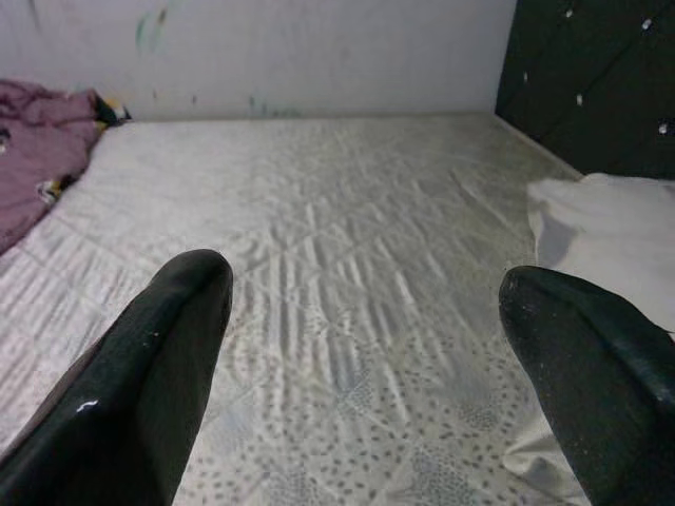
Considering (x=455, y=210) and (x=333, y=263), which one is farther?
(x=455, y=210)

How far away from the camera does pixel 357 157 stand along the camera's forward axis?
3.882 ft

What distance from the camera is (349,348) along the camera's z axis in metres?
0.608

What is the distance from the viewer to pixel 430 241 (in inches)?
33.11

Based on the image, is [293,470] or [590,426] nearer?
[590,426]

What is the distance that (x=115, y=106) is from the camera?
4.422ft

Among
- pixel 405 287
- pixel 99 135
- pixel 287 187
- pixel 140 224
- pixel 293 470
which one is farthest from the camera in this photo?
pixel 99 135

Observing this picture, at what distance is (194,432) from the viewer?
84 mm

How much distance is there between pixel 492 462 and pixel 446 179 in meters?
0.741

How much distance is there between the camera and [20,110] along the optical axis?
1.242 meters

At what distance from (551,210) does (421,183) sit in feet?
1.218

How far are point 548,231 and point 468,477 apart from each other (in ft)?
1.425

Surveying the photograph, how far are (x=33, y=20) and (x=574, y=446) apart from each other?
1.628 m

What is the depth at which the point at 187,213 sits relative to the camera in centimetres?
91.4

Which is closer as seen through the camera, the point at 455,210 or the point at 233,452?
the point at 233,452

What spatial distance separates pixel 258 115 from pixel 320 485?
1.253 metres

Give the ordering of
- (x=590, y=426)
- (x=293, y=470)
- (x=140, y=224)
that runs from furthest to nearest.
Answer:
(x=140, y=224) → (x=293, y=470) → (x=590, y=426)

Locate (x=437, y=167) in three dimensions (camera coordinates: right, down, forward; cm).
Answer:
(25.7, -23.2, 114.8)

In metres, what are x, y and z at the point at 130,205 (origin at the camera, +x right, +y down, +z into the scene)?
(-0.461, -0.108, 0.942)

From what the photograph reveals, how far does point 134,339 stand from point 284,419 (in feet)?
1.594

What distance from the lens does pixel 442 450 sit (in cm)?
48.5

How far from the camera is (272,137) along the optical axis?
4.264 feet

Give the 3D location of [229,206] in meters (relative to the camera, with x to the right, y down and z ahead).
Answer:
(-0.243, -0.105, 0.943)
